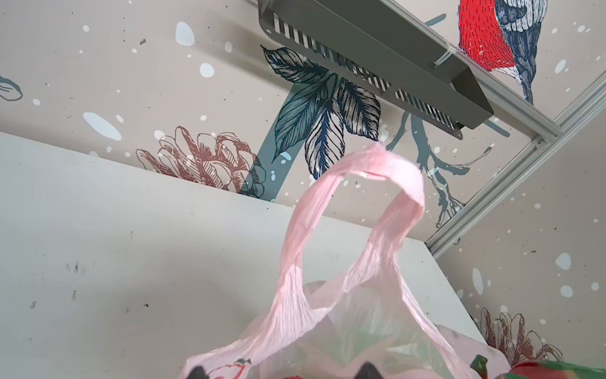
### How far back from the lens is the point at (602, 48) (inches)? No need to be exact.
29 in or so.

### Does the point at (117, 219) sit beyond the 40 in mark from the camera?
nope

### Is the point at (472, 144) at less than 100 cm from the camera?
yep

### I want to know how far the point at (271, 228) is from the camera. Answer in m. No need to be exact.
About 0.68 m.

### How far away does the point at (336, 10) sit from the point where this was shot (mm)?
That's 491 mm.

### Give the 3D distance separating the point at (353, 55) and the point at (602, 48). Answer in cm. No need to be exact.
Roughly 66 cm in a straight line.

